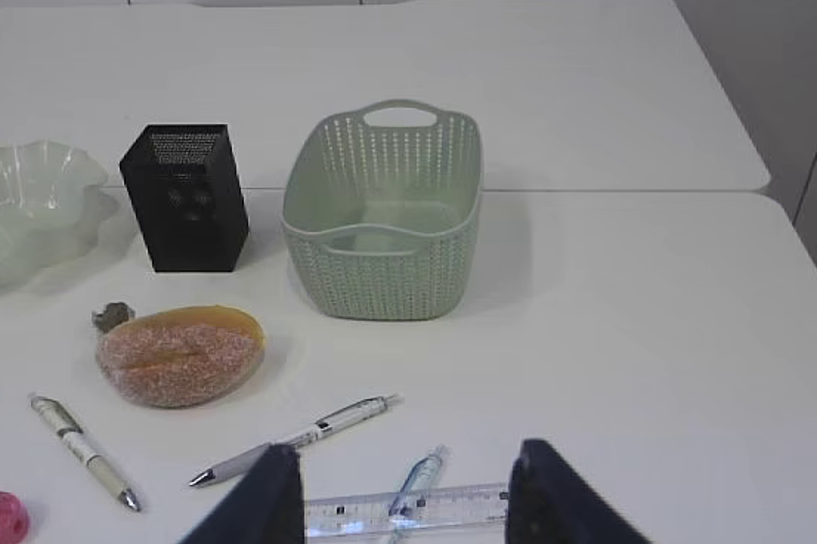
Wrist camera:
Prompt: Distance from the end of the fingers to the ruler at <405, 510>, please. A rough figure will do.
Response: 33 cm

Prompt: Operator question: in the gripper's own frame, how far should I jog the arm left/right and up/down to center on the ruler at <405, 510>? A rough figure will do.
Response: right: 1 cm; down: 22 cm

